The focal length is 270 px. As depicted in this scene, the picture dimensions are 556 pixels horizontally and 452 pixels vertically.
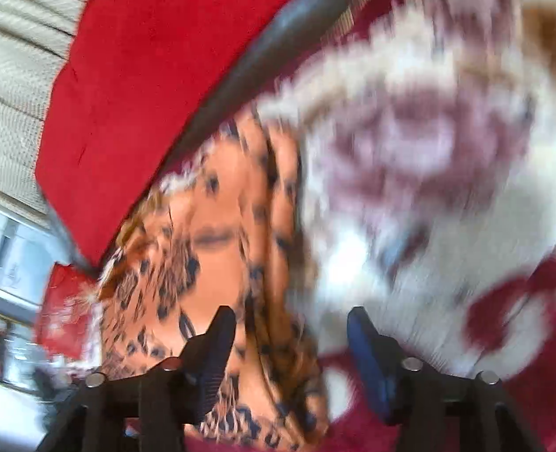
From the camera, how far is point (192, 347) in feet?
0.29

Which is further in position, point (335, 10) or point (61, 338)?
point (61, 338)

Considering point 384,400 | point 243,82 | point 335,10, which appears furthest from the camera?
point 243,82

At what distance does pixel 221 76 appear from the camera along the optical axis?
1.402ft

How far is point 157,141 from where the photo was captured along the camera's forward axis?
0.54m

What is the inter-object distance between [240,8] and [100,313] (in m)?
0.77

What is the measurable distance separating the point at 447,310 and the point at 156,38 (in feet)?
2.02

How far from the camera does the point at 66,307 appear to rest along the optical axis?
694 mm

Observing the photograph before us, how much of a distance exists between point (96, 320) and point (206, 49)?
72.1 centimetres

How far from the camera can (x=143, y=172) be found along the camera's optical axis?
0.60 meters

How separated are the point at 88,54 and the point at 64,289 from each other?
0.75 metres

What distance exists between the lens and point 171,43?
1.367 feet

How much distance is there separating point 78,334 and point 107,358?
0.41 metres

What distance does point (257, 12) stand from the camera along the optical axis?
348 millimetres

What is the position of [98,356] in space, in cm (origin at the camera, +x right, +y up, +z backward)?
(-44.6, -31.4, -51.0)

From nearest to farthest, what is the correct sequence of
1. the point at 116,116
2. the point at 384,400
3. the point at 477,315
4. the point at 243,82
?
the point at 384,400 → the point at 477,315 → the point at 243,82 → the point at 116,116

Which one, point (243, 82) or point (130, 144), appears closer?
point (243, 82)

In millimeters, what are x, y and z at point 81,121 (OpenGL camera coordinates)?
(-569, 308, -594)

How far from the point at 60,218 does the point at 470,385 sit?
4.218 ft

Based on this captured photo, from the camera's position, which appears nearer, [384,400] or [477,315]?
[384,400]

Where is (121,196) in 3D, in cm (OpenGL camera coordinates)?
(-43.8, 8.7, -67.5)

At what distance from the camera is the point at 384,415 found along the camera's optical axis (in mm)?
64

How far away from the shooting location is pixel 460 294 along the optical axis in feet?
0.33
